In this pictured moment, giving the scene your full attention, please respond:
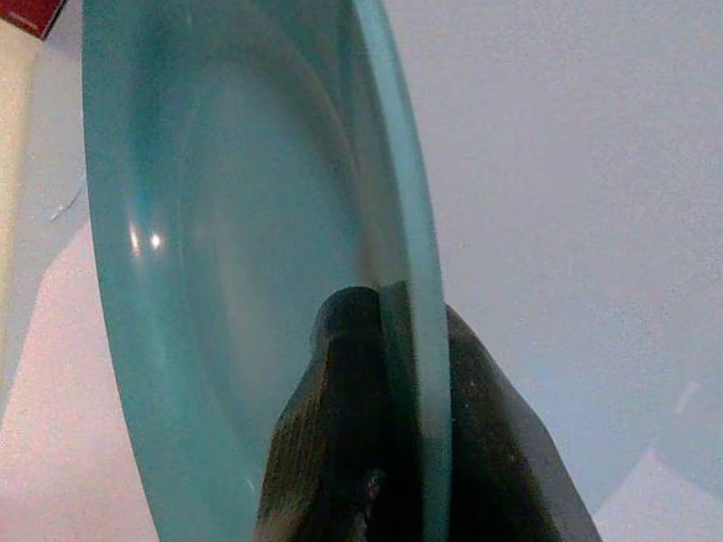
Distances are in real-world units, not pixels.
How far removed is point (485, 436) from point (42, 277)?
0.499 metres

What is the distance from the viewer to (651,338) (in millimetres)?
126

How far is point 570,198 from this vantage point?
14.6 cm

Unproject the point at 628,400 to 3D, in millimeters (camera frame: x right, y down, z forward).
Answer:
(66, 32, 125)

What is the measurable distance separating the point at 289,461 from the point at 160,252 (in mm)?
149

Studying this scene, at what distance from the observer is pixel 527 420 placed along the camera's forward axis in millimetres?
63

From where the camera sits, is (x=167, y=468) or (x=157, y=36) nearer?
(x=157, y=36)

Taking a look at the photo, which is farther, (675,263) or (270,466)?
(675,263)

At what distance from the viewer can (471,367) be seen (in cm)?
6.6

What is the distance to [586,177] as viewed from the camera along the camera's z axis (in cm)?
14.4

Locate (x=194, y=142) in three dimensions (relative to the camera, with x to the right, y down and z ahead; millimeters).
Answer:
(-52, -40, 155)

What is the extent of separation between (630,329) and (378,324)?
0.084m

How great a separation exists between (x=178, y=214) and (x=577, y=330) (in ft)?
0.450

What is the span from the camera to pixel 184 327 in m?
0.192

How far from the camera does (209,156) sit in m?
0.151

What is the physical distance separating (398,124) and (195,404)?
0.524 ft

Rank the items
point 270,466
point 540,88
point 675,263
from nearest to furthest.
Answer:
point 270,466 < point 675,263 < point 540,88

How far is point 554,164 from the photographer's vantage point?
5.93 inches

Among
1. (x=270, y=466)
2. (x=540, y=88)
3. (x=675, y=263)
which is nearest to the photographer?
(x=270, y=466)

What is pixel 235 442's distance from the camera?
171 millimetres

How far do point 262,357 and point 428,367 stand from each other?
102 mm

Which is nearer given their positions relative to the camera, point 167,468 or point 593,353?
point 593,353

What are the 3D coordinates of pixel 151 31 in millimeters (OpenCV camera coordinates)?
(-60, -68, 141)
